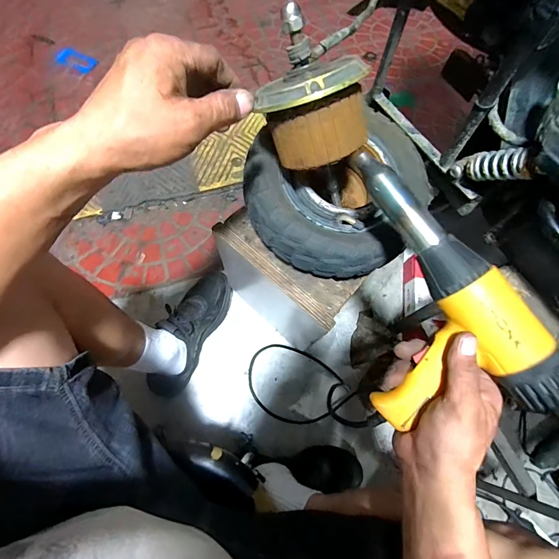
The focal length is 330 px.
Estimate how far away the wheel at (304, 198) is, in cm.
43.7
